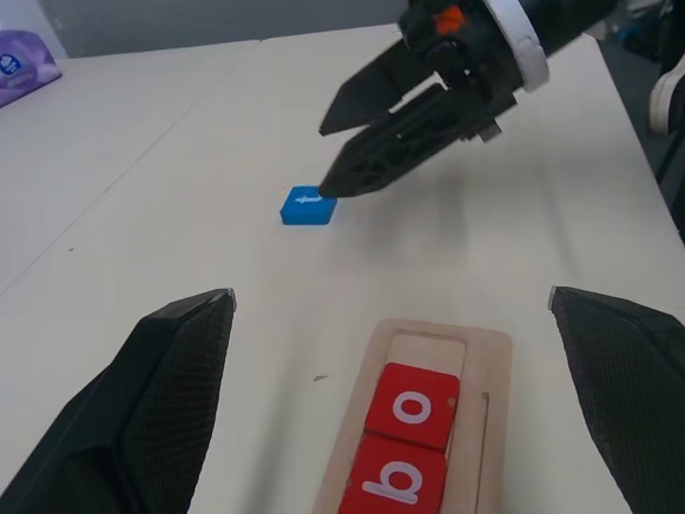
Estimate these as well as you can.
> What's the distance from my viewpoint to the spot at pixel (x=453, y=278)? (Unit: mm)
232 millimetres
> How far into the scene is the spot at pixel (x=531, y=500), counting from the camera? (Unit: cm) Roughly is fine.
15 centimetres
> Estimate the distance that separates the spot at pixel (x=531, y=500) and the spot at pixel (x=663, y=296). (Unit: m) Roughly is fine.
0.12 metres
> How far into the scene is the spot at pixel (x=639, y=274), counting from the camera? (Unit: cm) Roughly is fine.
21 centimetres
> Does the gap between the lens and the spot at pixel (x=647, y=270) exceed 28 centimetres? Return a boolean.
false
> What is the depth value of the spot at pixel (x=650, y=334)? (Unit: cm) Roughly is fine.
7 centimetres
